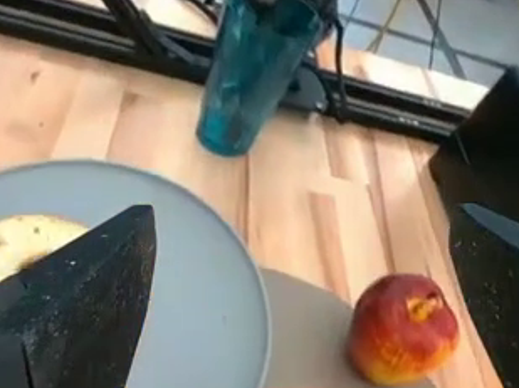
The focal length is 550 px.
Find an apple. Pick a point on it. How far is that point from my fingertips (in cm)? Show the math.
Where the fingertips would meet: pixel (310, 224), depth ≈ 10.9 cm
Apple: pixel (405, 331), depth ≈ 37.3 cm
Ahead = object depth − fingertip depth = 37.3 − 10.9 = 26.4 cm
Right of the fingertips ≈ 9.1 cm
Down from the fingertips ≈ 11.9 cm
Distance = √(ahead² + right² + down²) = √(26.4² + 9.1² + 11.9²) = 30.4 cm
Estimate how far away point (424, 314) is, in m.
0.379
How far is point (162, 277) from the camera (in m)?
0.421
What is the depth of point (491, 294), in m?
0.091
